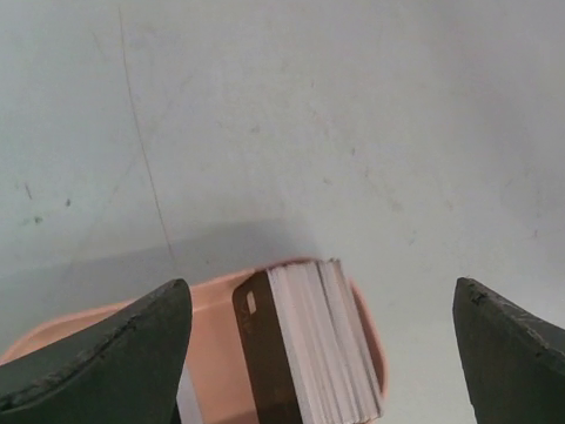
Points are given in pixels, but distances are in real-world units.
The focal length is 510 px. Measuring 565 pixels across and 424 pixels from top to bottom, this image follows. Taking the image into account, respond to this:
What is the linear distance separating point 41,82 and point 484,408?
0.31 meters

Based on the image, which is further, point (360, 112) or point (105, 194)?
point (360, 112)

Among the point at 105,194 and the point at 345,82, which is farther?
the point at 345,82

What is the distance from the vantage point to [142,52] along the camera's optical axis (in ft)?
1.17

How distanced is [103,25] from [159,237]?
156 millimetres

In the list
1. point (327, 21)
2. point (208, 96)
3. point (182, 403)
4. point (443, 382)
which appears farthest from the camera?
point (327, 21)

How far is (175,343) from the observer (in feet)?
0.44

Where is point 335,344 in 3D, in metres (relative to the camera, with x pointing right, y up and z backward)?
(0.027, -0.068, -0.256)

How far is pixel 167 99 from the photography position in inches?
13.75

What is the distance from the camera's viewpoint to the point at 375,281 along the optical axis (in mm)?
345

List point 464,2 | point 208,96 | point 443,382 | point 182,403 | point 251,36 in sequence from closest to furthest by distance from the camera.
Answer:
point 182,403 < point 443,382 < point 208,96 < point 251,36 < point 464,2

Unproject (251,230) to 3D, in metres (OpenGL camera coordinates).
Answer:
(-0.019, -0.012, -0.331)

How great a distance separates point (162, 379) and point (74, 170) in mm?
219

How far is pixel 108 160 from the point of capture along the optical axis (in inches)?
12.58

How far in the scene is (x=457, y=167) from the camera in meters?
0.41

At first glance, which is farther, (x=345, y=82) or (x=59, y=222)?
(x=345, y=82)

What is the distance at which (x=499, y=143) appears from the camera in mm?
441

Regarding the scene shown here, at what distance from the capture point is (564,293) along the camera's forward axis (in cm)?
39.8

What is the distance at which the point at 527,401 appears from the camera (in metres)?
0.09

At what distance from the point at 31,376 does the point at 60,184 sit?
0.802 ft

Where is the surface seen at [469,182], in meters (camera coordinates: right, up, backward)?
(0.156, 0.025, -0.411)

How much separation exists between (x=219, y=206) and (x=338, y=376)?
0.14 m

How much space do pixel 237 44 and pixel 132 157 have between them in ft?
0.41
